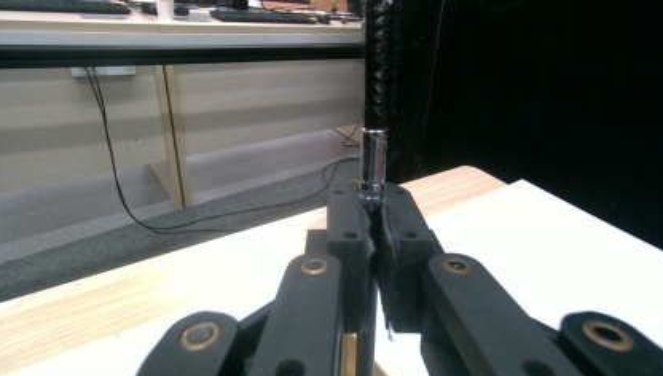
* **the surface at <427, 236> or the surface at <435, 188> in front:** The surface at <427, 236>.
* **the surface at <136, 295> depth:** 321 millimeters.
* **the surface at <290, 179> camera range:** 1807 millimeters.
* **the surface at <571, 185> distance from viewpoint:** 1074 millimeters.
